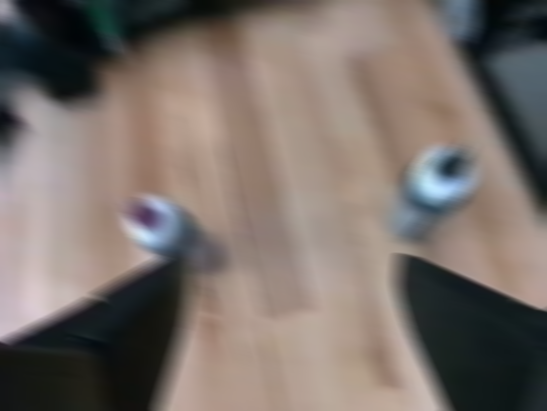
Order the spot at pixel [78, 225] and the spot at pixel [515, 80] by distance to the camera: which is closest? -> spot at pixel [78, 225]
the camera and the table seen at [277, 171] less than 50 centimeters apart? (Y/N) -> Y
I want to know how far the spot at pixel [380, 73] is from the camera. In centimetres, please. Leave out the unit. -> 33.9
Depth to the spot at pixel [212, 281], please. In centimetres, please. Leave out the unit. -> 29.6
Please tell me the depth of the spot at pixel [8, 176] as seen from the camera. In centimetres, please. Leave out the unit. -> 35.2
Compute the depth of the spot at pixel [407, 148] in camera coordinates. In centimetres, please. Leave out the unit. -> 31.2
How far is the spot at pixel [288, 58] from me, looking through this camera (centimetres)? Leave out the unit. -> 35.7
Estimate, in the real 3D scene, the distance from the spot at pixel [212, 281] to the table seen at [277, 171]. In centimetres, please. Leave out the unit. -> 10.7
